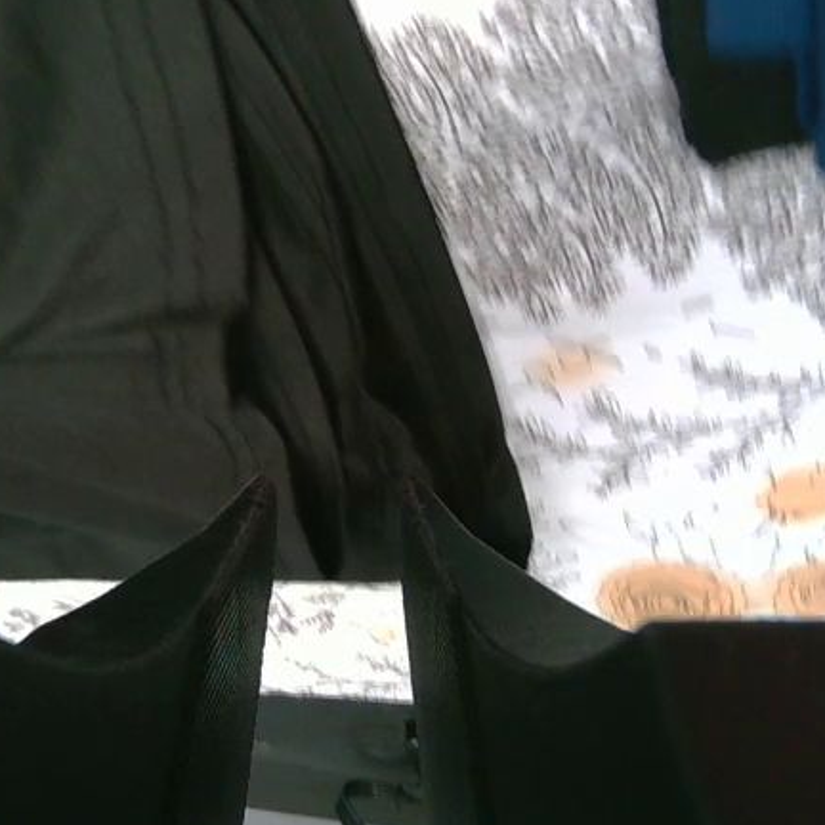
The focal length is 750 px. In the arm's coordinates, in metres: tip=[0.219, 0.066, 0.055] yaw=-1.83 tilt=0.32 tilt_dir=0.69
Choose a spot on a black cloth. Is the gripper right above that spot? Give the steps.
Black cloth: at (88, 256)
Where the gripper would land: (380, 371)
Gap right in the picture ~ -0.065 m
Gap up in the picture ~ 0.028 m
Picture right, in the arm's axes = (cos(yaw), sin(yaw)) = (cos(-1.83), sin(-1.83)) = (-0.256, -0.967)
Picture up, in the arm's axes = (-sin(yaw), cos(yaw)) = (0.967, -0.256)
Move = gap right * picture right + gap up * picture up = -0.065 * (-0.256, -0.967) + 0.028 * (0.967, -0.256) = (0.044, 0.056) m
Goal = tip + move = (0.219, 0.066) + (0.044, 0.056) = (0.263, 0.122) m
Length of the move = sqrt(0.044**2 + 0.056**2) = 0.071 m
Lined up (within 0.02 m)? 0.071 >= 0.02, so no
